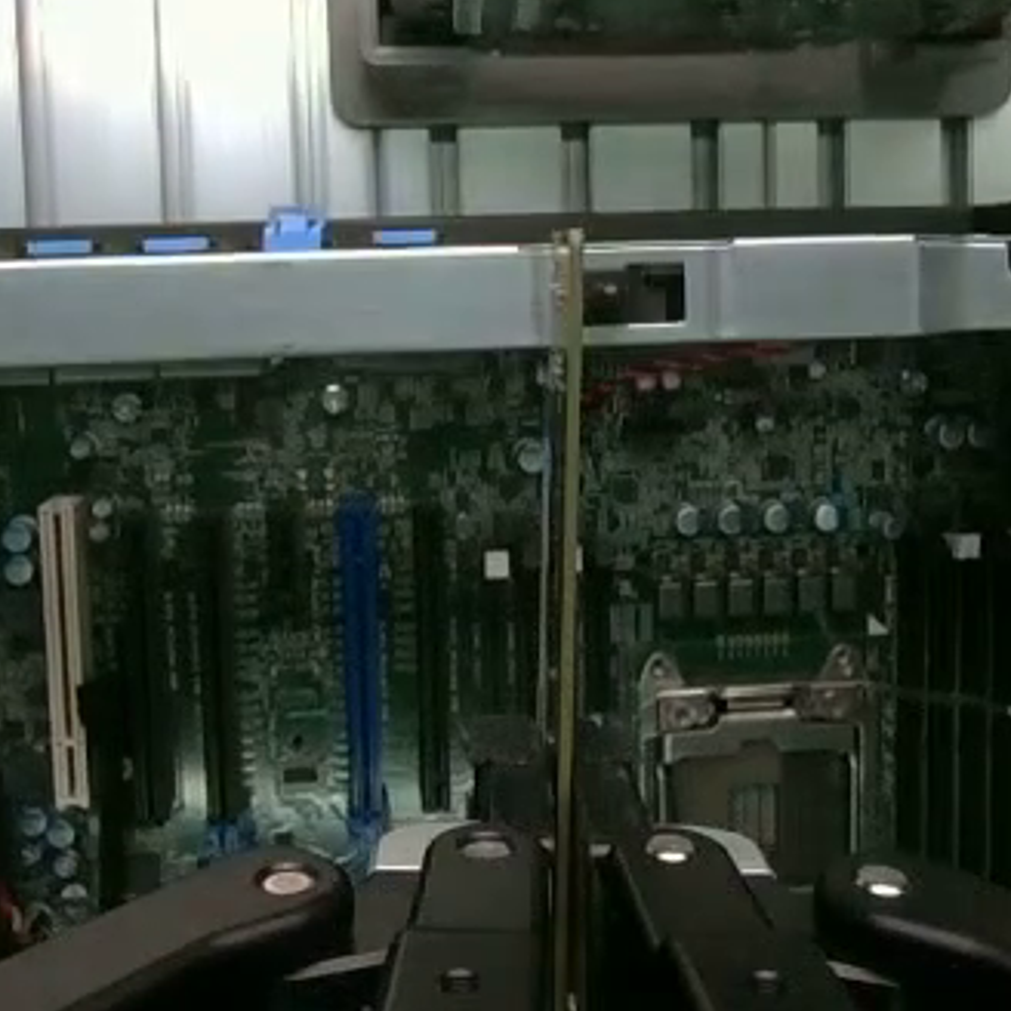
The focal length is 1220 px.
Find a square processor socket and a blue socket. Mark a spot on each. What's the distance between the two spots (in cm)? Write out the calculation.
Square processor socket: at (753, 719), depth ≈ 36.5 cm
Blue socket: at (359, 654), depth ≈ 35.2 cm
Gap in the image plane ≈ 12.0 cm
Depth gap = 36.5 − 35.2 = 1.3 cm
Distance = √(gap in the image plane² + depth gap²) = √(12.0² + 1.3²) = 12.1 cm
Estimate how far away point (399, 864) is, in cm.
11.2
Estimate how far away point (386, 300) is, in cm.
20.0
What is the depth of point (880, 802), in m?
0.373
